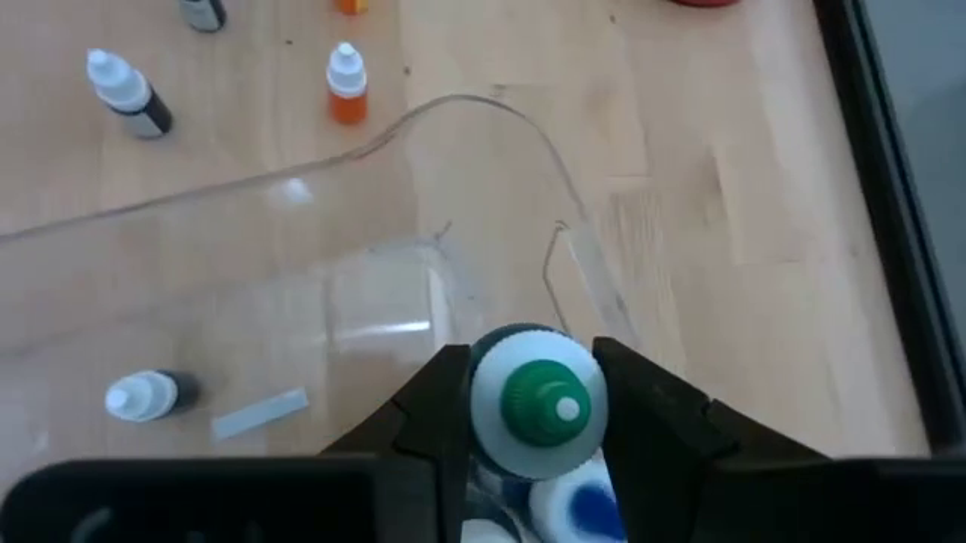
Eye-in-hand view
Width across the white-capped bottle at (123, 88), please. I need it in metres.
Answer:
0.018 m
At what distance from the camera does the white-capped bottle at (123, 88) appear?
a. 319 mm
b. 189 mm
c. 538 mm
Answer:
b
